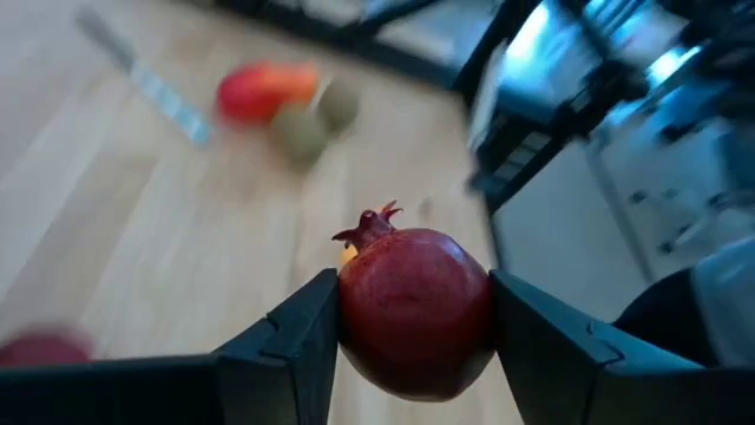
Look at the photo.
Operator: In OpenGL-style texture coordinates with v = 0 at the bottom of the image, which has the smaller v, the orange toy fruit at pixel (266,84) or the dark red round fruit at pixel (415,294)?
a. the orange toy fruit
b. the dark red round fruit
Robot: b
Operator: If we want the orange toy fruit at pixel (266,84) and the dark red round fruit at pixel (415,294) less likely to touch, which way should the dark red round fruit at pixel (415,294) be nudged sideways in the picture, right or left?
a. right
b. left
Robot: a
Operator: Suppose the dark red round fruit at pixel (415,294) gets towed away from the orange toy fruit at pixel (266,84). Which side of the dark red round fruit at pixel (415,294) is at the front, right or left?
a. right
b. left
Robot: a
